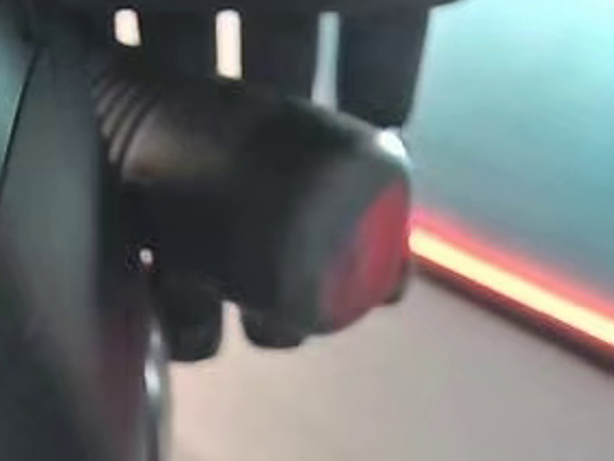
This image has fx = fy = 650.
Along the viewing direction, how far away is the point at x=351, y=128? 82 millimetres, roughly.
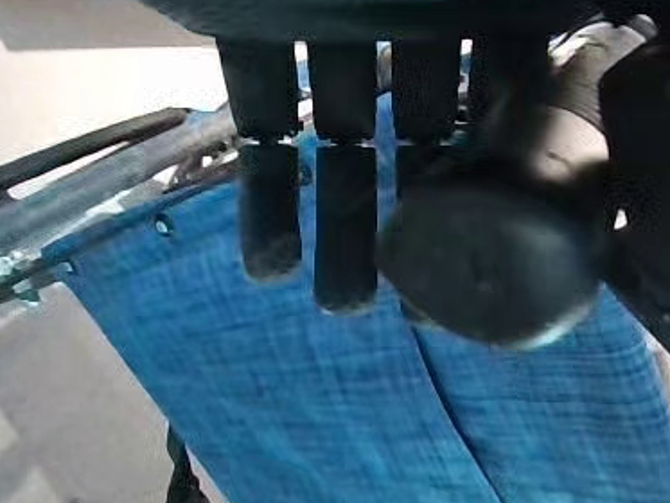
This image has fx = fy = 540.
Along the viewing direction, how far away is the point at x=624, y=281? 77 millimetres, roughly.
